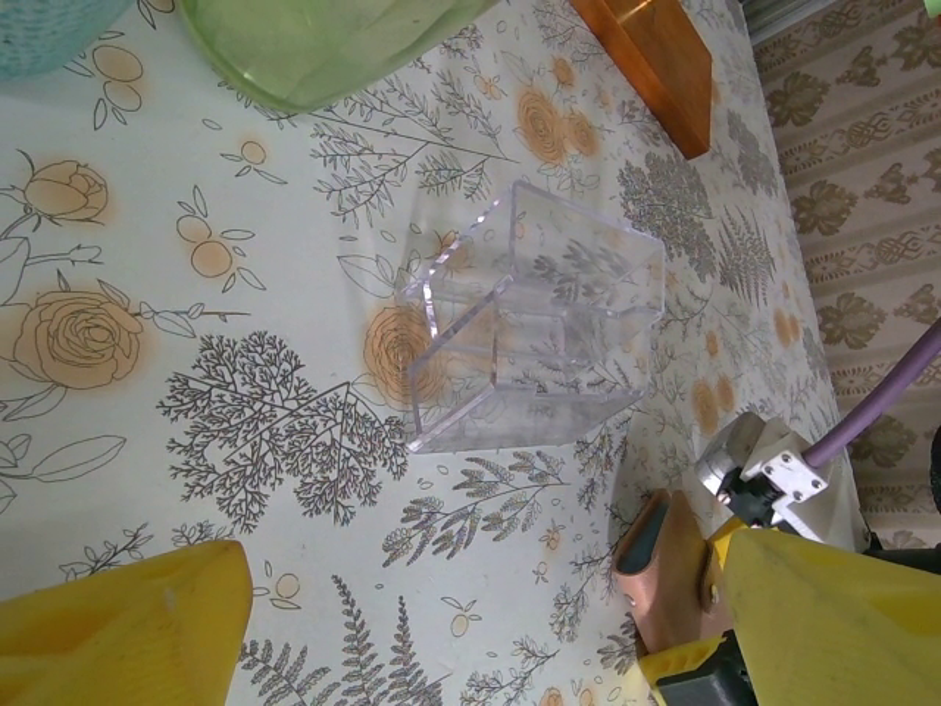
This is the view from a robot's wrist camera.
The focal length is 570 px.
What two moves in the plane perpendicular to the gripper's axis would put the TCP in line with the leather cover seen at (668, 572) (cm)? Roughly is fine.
right by 9 centimeters; down by 15 centimeters
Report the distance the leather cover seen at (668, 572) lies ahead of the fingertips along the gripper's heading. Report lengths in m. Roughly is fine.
about 0.14 meters
